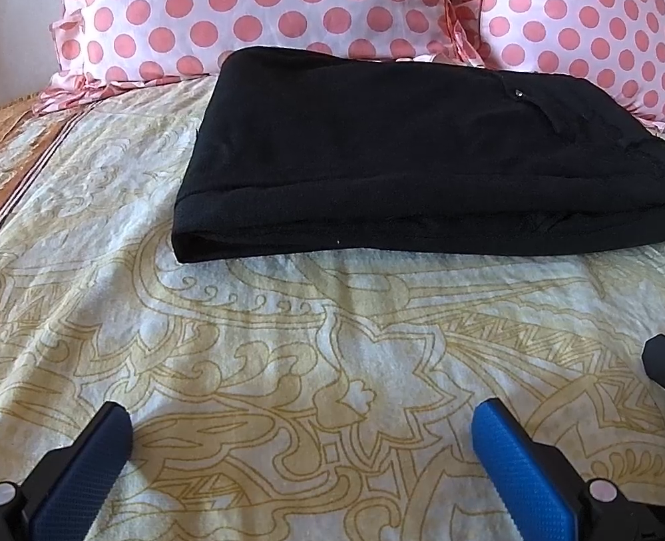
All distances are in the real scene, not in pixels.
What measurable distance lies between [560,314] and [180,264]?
161mm

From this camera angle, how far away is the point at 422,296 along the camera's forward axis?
15.8 cm

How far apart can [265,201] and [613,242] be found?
176 mm

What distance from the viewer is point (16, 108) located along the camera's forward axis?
0.37m

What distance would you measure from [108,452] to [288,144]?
163 mm

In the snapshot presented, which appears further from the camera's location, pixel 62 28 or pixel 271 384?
pixel 62 28

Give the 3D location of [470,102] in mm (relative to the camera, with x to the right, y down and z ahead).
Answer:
(95, -115, 253)

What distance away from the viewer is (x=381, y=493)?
3.94 inches

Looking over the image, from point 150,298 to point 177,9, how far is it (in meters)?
0.34

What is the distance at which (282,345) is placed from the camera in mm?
137

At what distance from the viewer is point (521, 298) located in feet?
0.52

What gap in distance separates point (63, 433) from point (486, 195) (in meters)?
0.18

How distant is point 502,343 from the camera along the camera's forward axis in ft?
0.46

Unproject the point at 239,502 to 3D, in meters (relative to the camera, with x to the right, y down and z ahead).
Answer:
(-0.024, 0.062, 0.096)

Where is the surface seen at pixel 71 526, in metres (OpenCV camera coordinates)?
(-0.055, 0.054, 0.061)

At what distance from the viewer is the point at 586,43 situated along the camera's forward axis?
369 mm

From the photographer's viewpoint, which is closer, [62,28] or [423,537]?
[423,537]

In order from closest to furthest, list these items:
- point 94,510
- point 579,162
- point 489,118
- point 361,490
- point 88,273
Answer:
point 94,510 < point 361,490 < point 88,273 < point 579,162 < point 489,118

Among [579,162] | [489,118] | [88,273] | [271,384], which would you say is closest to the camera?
[271,384]

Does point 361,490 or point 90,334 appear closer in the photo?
point 361,490

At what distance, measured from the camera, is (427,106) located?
24.4 cm

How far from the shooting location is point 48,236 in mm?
180

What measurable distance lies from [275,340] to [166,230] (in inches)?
3.33
